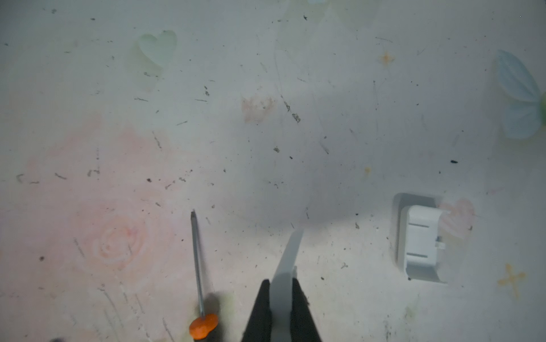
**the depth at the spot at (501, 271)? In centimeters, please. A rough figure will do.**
17 cm.

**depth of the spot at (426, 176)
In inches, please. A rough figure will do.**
7 in.

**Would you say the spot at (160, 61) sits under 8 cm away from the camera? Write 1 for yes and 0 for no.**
0

